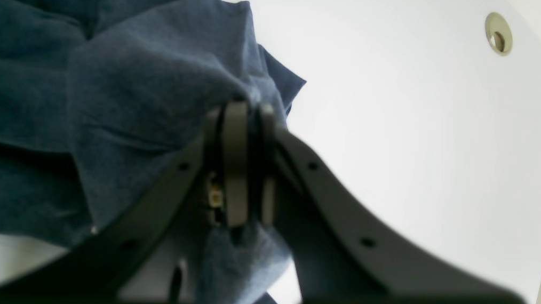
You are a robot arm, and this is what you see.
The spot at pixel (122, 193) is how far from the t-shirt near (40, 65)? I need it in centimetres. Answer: 9.2 centimeters
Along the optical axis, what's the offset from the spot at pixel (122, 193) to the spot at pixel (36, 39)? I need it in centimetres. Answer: 2.5 centimeters
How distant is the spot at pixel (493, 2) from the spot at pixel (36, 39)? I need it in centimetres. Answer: 56.5 centimeters
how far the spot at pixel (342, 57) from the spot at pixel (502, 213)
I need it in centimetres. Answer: 32.9 centimeters
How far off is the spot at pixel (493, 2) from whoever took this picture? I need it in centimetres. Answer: 44.2 centimeters
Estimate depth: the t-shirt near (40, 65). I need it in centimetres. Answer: 14.4 centimeters
